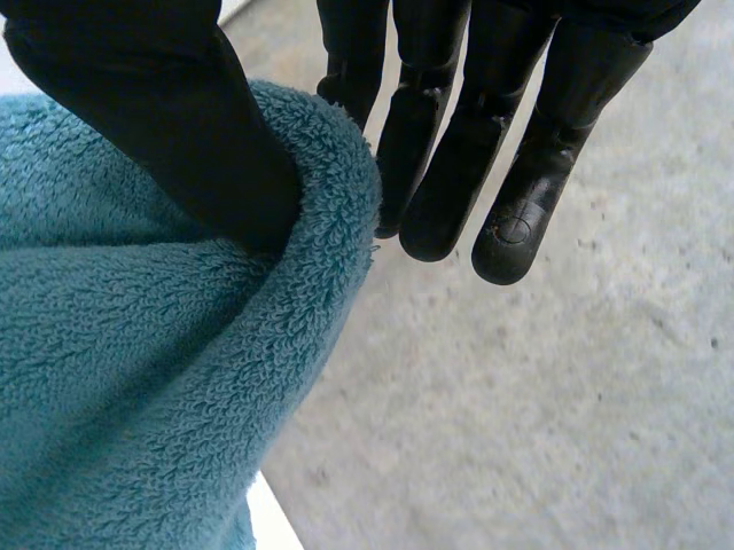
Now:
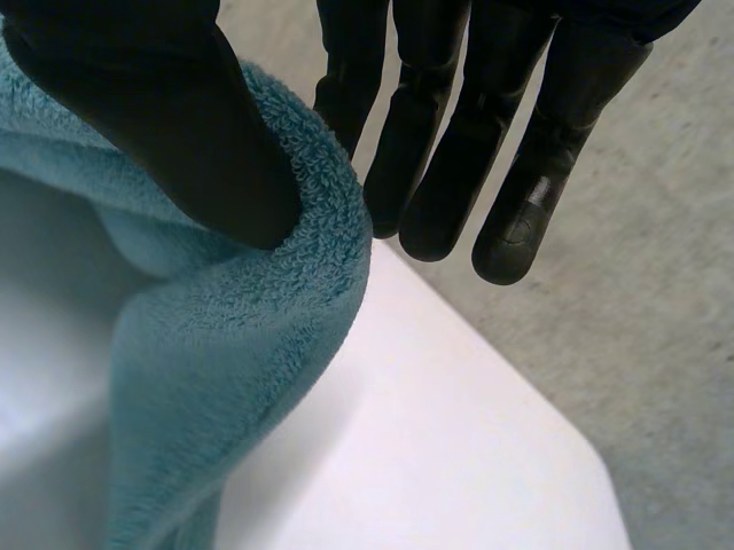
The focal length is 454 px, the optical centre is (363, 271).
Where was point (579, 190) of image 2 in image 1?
[478, 506]
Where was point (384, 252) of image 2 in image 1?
[277, 525]
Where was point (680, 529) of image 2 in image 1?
out of view
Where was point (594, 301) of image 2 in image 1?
out of view
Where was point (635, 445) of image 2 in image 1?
out of view
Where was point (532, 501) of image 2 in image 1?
out of view
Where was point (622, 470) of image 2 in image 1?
out of view
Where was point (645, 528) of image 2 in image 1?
out of view
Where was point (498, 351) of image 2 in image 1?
out of view
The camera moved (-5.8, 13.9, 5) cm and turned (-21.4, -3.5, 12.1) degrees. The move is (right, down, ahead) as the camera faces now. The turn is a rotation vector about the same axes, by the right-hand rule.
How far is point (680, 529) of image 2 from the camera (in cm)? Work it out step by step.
Match in image 1: out of view, so can't triangulate
Depth ≈ 62.7 cm
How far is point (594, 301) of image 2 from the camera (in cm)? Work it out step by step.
Match in image 1: out of view, so can't triangulate
Depth ≈ 60.4 cm
